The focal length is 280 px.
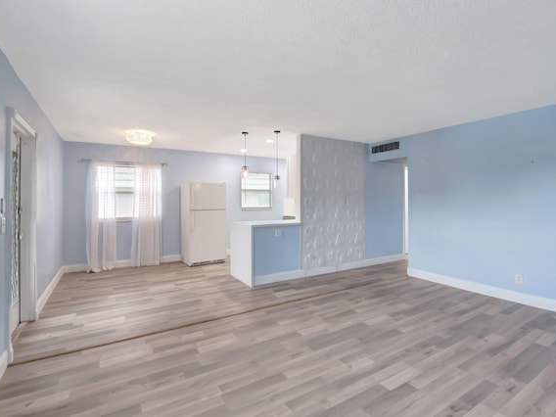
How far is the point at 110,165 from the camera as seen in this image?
542 centimetres

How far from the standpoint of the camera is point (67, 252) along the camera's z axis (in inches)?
201

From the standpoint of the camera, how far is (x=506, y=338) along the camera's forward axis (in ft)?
8.88

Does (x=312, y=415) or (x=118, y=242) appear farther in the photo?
(x=118, y=242)

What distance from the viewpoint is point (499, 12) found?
5.66ft

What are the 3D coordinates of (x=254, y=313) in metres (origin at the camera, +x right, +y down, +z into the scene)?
(-0.28, 1.25, 3.25)

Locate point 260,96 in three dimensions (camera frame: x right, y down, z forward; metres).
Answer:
(-0.19, -1.24, 3.03)

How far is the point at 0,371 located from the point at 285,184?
622 cm

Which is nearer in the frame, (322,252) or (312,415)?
(312,415)

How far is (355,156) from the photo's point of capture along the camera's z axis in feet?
17.9

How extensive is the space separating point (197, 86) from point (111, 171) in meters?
3.71

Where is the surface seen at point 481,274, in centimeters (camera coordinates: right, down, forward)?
(291, 95, 401)

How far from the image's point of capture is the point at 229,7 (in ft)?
5.42

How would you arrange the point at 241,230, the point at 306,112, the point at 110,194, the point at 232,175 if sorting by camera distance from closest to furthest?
the point at 306,112 → the point at 241,230 → the point at 110,194 → the point at 232,175

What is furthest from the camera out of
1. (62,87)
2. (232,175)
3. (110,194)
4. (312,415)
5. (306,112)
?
(232,175)

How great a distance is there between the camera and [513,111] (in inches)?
141

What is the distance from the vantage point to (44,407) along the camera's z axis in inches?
68.3

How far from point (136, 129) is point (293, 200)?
115 inches

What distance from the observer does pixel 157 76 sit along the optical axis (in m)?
2.55

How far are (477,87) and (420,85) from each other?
60cm

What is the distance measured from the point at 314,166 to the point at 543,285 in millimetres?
3434

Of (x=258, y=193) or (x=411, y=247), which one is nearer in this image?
(x=411, y=247)

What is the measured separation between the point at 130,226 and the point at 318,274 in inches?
155
